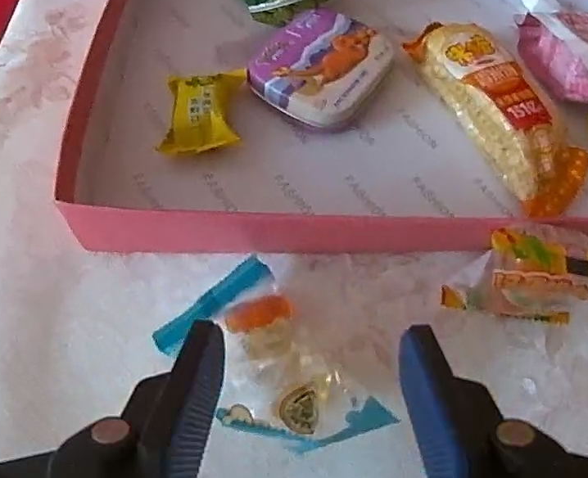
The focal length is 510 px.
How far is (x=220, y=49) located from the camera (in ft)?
0.708

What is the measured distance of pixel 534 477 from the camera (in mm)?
66

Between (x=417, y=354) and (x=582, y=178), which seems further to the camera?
(x=582, y=178)

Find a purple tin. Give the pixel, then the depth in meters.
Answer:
[321, 66], 0.192 meters

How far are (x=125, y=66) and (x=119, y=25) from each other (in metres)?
0.019

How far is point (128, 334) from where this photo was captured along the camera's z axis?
6.13 inches

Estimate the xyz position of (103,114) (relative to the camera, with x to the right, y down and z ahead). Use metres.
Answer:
(-0.076, -0.048, 0.184)

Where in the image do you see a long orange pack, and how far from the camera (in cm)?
[497, 107], 18.3 cm

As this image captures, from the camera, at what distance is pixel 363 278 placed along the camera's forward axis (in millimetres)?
171

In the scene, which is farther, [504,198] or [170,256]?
[504,198]

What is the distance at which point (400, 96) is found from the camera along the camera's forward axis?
210mm

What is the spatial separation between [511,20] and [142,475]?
0.923 ft

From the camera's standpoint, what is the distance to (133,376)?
0.491ft

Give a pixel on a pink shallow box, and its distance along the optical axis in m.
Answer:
(329, 227), 0.153 m

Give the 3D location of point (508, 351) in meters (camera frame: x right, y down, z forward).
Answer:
(0.075, 0.040, 0.162)

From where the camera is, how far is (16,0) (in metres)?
0.259

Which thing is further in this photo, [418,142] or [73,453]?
[418,142]

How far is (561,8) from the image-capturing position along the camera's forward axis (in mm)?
236

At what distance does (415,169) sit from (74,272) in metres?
0.134

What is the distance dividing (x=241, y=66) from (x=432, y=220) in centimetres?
11.5
